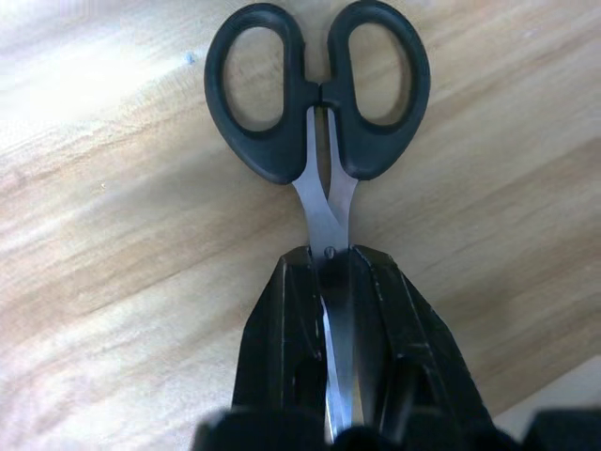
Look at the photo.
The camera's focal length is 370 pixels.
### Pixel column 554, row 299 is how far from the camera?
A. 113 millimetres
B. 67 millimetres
A

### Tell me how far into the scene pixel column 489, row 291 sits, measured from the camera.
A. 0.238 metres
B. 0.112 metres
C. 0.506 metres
B

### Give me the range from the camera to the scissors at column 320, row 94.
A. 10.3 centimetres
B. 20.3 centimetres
A

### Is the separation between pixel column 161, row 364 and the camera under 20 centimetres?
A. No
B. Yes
B

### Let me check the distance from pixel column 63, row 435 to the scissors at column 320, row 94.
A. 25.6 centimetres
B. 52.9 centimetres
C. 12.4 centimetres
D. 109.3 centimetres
C

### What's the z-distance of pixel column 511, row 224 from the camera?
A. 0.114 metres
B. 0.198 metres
A

